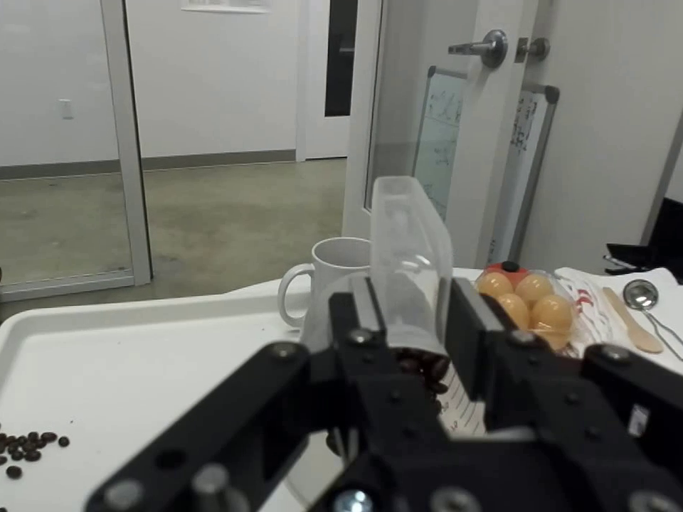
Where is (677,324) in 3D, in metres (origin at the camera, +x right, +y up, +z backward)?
(0.358, -0.073, -0.583)

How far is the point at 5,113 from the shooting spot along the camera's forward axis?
2115 mm

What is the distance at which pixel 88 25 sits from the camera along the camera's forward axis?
1934 millimetres

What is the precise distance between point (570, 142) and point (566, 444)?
112.1cm

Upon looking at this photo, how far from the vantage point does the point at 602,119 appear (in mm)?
1018

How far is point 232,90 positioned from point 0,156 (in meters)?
1.593

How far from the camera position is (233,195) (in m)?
3.102

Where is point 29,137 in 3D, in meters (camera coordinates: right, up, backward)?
(-1.328, 0.505, -2.151)

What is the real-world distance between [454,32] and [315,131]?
2.476m

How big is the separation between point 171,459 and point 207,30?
3.560 meters

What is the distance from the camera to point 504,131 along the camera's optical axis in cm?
116.8

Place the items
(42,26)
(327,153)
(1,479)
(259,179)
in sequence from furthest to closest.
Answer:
(327,153) > (259,179) > (42,26) > (1,479)

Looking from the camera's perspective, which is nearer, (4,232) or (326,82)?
(4,232)

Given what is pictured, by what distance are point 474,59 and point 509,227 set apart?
392mm

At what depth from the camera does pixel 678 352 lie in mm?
549

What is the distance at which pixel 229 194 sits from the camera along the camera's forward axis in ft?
10.167

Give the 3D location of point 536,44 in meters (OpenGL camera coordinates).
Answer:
(0.412, 0.450, -1.137)

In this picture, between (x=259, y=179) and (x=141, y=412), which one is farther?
(x=259, y=179)

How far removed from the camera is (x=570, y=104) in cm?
108.3

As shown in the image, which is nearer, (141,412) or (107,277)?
(141,412)

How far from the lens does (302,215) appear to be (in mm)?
2843

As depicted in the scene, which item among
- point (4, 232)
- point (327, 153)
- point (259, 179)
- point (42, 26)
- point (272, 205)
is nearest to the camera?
point (42, 26)

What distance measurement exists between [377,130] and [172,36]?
2.051 metres
